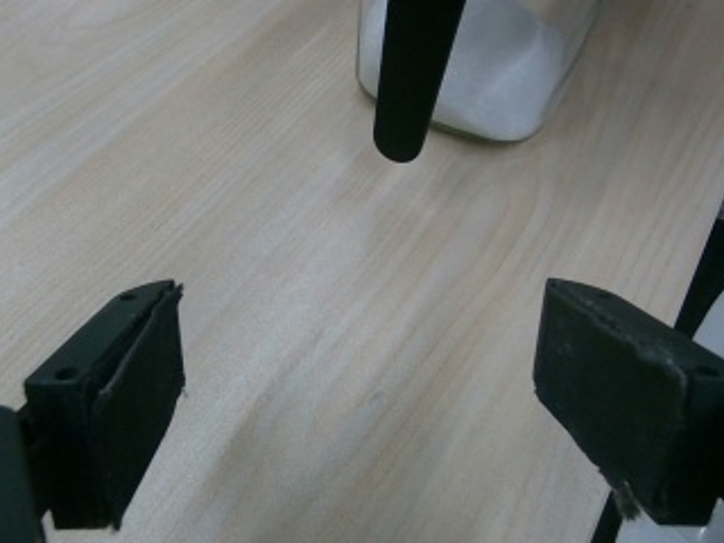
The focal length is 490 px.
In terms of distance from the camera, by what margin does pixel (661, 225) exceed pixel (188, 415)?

3.9 centimeters.

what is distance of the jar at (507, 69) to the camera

19.3 centimeters.

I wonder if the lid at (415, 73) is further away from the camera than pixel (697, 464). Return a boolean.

True

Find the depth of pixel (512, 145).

18.2 centimeters.

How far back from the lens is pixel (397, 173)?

17.3 centimeters.

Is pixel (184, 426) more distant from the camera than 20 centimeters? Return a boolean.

False

